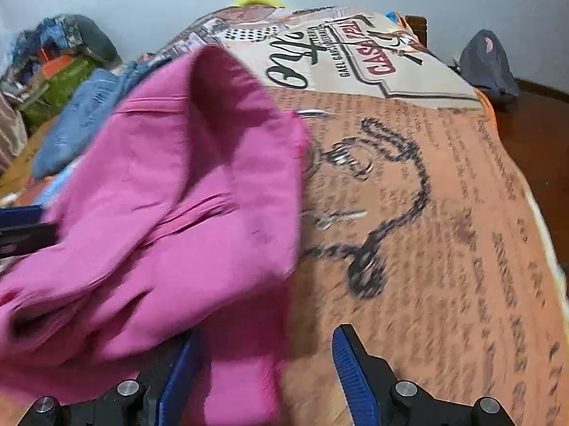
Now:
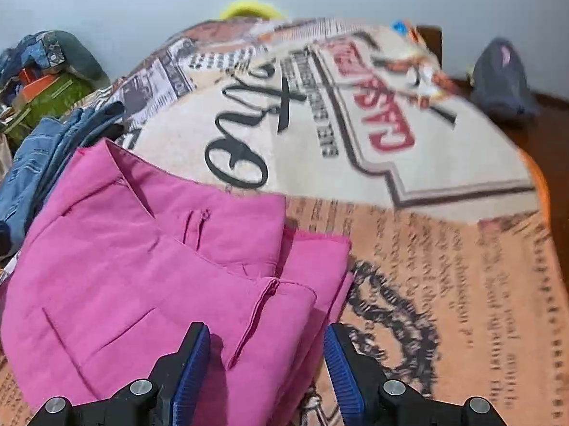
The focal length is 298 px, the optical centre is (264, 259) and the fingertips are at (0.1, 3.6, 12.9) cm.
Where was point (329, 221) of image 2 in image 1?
[347, 101]
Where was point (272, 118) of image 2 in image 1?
[307, 57]
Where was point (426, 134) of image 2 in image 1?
[403, 67]
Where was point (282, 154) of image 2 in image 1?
[315, 74]
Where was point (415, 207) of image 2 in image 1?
[397, 97]
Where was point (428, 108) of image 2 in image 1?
[404, 55]
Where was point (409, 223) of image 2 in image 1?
[395, 103]
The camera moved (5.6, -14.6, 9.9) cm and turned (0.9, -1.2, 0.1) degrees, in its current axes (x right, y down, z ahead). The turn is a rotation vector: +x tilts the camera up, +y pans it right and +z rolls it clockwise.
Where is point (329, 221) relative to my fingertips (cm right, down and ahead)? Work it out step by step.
Match in image 1: (347, 101)
Lens distortion: too large to triangulate
Depth by eye ≈ 18.9 cm
Right of the camera = (x − centre x) × depth ÷ focal length = (329 − 264) × 18.9 ÷ 298 = 4.1 cm
Down from the camera = (y − centre y) × depth ÷ focal length = (221 − 259) × 18.9 ÷ 298 = -2.4 cm
From the fingertips = (right, down, depth) − fingertips = (4.1, -2.4, 18.9) − (0.1, 3.6, 12.9) = (4.0, -6.0, 6.0) cm
Would the fingertips close on that exact spot? no
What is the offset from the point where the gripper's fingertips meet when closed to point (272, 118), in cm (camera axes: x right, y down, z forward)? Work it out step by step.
Match in image 1: (307, 57)
Lens distortion: too large to triangulate
Depth by eye ≈ 23.3 cm
Right of the camera ≈ 0.7 cm
Down from the camera ≈ -12.0 cm
From the fingertips = (right, down, depth) − fingertips = (0.7, -12.0, 23.3) − (0.1, 3.6, 12.9) = (0.6, -15.6, 10.4) cm
Would the fingertips close on that exact spot? no
